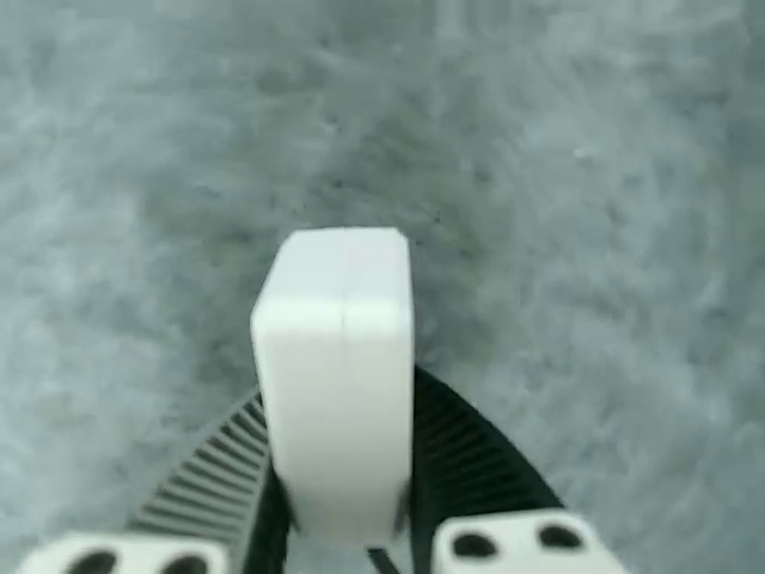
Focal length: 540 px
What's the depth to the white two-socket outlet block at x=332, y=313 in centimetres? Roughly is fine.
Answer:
7
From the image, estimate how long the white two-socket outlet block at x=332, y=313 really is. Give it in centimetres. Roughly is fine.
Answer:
6
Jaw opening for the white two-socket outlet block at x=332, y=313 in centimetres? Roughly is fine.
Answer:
2
